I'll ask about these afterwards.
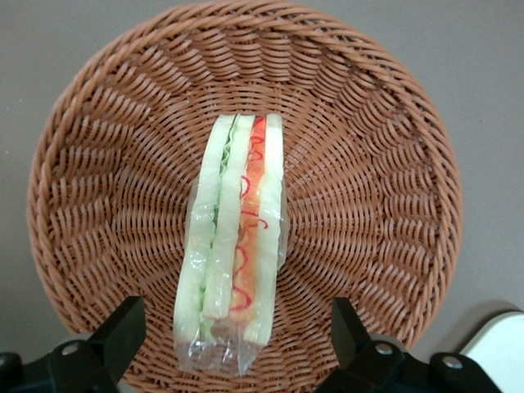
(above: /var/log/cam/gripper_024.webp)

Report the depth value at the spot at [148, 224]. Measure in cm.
Roughly 25.9 cm.

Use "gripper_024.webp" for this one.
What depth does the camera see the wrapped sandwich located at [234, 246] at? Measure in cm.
The wrapped sandwich located at [234, 246] sits about 16.4 cm away.

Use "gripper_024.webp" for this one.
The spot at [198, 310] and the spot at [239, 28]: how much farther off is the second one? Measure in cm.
About 4.8 cm further away.

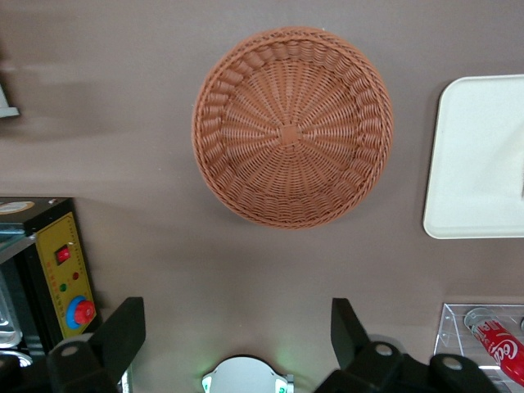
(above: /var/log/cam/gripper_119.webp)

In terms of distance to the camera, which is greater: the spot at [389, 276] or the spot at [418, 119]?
Farther: the spot at [389, 276]

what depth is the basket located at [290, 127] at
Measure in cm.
Roughly 50.2 cm from the viewpoint.

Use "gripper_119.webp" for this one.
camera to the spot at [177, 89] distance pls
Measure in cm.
I'd say 50.5 cm.

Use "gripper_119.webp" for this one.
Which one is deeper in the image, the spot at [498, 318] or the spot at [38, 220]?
The spot at [498, 318].

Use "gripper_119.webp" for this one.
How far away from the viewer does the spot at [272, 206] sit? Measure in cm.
Approximately 53.5 cm.

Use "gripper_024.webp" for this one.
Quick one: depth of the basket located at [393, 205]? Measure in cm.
Somewhere near 24.8 cm.

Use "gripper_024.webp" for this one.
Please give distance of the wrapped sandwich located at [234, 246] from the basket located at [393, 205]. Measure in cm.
14.6 cm

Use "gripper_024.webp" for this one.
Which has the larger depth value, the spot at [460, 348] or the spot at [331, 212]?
The spot at [460, 348], by depth.

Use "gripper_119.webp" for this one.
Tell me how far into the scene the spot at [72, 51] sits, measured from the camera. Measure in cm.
About 49.4 cm.

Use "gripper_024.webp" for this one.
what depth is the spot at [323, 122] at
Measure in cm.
24.3 cm from the camera.

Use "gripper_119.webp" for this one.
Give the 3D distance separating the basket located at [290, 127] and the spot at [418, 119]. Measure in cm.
Just about 20.2 cm.

